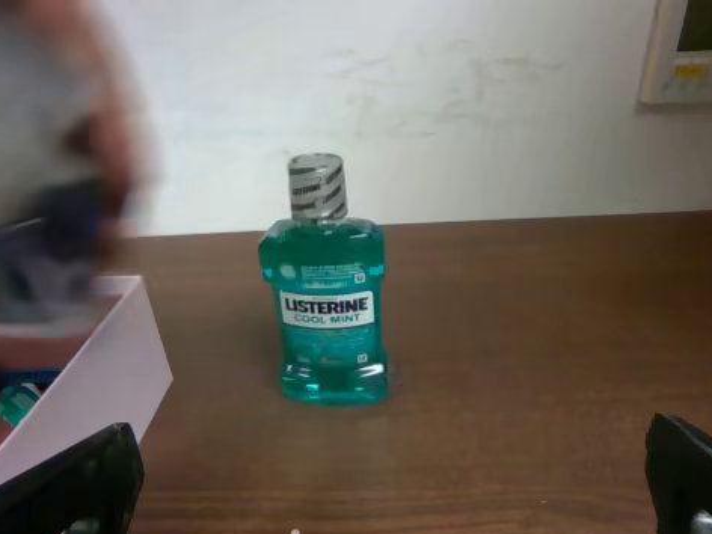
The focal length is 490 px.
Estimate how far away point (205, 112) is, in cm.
56.2
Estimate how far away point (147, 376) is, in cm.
34.0
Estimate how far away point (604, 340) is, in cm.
40.9
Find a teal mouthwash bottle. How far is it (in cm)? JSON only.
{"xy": [323, 248], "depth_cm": 29.8}
